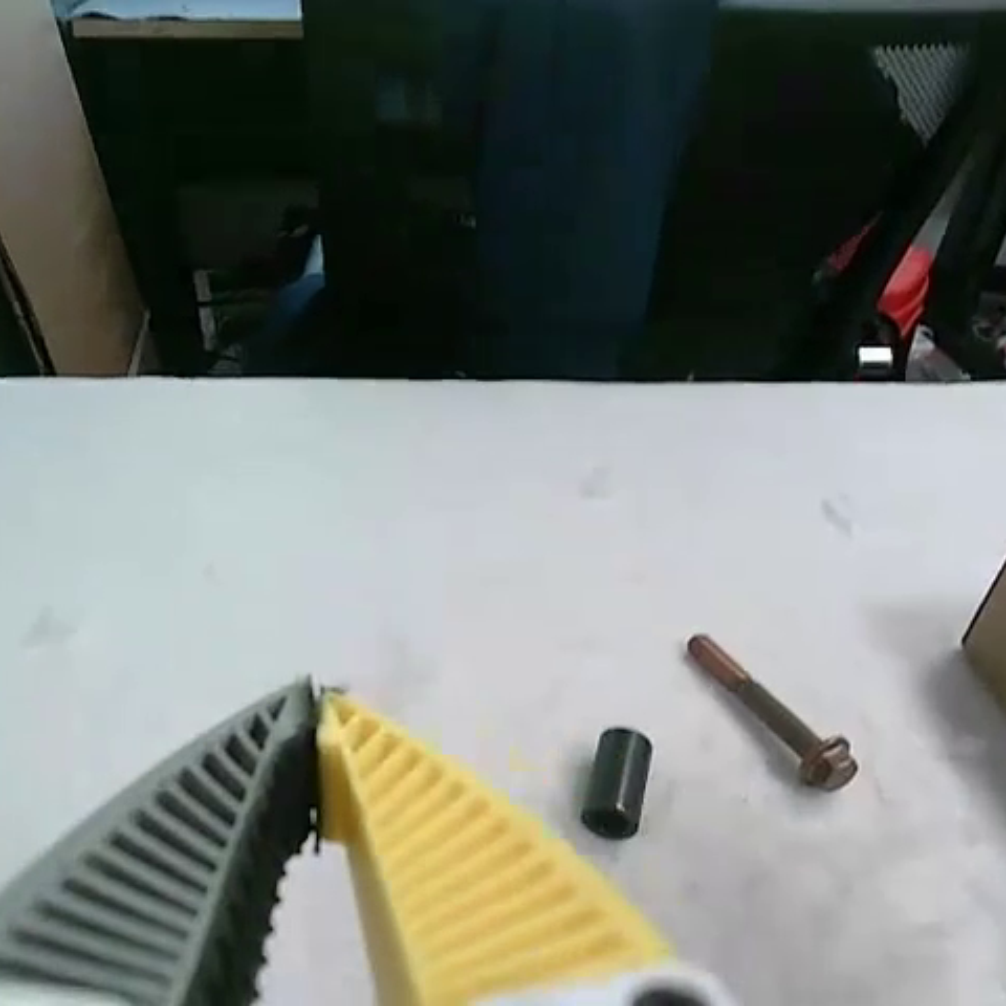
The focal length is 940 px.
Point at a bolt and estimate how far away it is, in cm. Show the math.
Pixel: (770, 709)
Edge pixels: (711, 638), (846, 785)
Span in the image = √((846 - 711)² + (785 - 638)²) = 200 px
Physical span ≈ 7.1 cm
Distance from the camera = focal length × physical span / span in the image = 940 × 7.1 / 200 = 33.4 cm
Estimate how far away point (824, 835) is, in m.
0.306
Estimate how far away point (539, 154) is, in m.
0.542
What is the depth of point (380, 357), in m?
0.740
